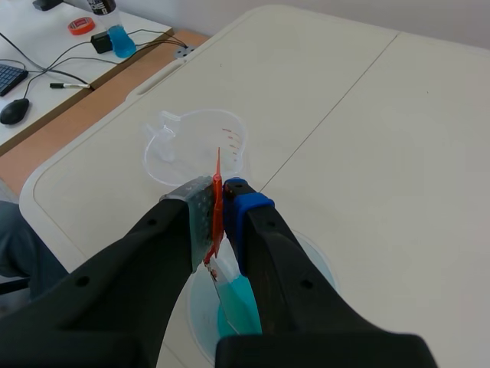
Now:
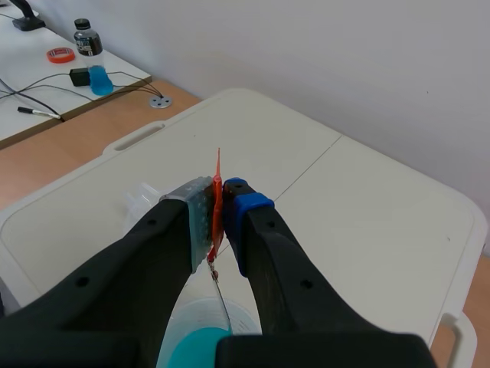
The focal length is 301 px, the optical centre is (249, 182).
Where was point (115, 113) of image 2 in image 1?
[142, 72]
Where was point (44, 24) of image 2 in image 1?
[62, 1]
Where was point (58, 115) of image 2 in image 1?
[87, 84]
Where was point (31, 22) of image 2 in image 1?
[50, 0]
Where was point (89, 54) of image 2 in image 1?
[104, 12]
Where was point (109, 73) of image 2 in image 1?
[130, 34]
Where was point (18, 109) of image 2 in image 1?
[50, 85]
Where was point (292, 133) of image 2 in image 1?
[334, 42]
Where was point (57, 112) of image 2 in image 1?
[85, 81]
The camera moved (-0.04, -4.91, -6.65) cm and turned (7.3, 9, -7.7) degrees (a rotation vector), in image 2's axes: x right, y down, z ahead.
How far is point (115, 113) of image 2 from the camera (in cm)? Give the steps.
Same point in image 1: (142, 72)
Lens distortion: small
Corrected for the turn = (142, 72) rotated by (-7.3, -9, 7.7) degrees = (105, 91)
Shift in y = 91 − 113 = -22 px
Pixels from centre = 91 − 182 = -91 px
Depth = (focal length × move down − pixels from centre × move ahead) ÷ shift = (301 × (-4.91) − (-91) × (-6.65)) ÷ (-22) = (-1477.91 − 605.15) ÷ (-22) = -2083.06 ÷ (-22) = 94.7 cm
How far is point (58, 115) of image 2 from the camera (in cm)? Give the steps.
Same point in image 1: (87, 84)
Lens distortion: small
Corrected for the turn = (87, 84) rotated by (-7.3, -9, 7.7) degrees = (42, 92)
Shift in y = 92 − 115 = -23 px
Pixels from centre = 92 − 182 = -90 px
Depth = (focal length × move down − pixels from centre × move ahead) ÷ shift = (301 × (-4.91) − (-90) × (-6.65)) ÷ (-23) = (-1477.91 − 598.5) ÷ (-23) = -2076.41 ÷ (-23) = 90.3 cm
